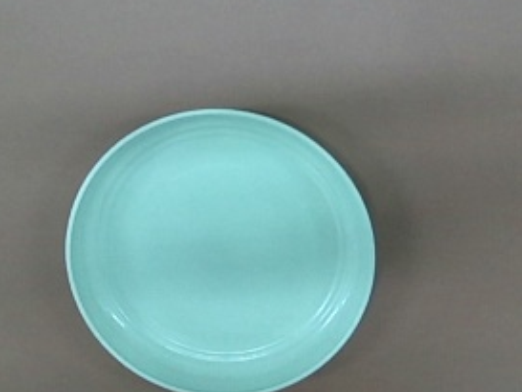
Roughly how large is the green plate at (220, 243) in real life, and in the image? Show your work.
Actual span ≈ 19.5 cm
Edges: (114, 148), (326, 360)
Span in the image = √((326 - 114)² + (360 - 148)²) = 300 px
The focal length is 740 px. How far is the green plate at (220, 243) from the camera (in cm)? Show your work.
Distance = focal length · actual span / span in the image = 740 · 19.5 / 300 = 48.1 cm
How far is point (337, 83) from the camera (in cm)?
46.8
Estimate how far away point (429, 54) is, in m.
0.463
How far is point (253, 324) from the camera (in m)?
0.503
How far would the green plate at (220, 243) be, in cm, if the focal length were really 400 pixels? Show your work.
Distance = focal length · actual span / span in the image = 400 · 19.5 / 300 = 26.0 cm
